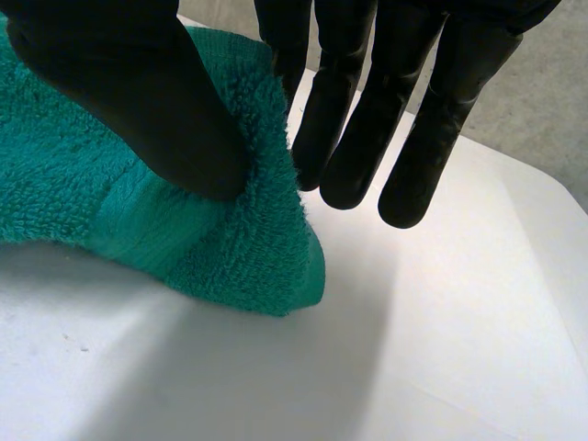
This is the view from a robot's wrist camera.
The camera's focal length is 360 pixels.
Input: distance from camera to the spot at pixel x=529, y=85? Roughly is fine.
Output: 54 cm, roughly.
Input: Can you tell how far the spot at pixel x=556, y=113 is from the camera? Roughly is fine.
Output: Looks like 55 cm.
Input: Between the spot at pixel x=534, y=157 and the spot at pixel x=571, y=25, which is nearer the lens?
Output: Closer: the spot at pixel x=571, y=25
Input: So how far away from us is the spot at pixel x=483, y=130 in this picture? Roughly is fine.
Output: I'd say 59 cm.
Input: Where along the depth axis is the spot at pixel x=547, y=166, counting from the camera? Roughly is fine.
Output: Close to 58 cm.
Input: Distance, the spot at pixel x=529, y=85 to the spot at pixel x=582, y=102? Roughly is fine.
Output: Roughly 8 cm in a straight line.
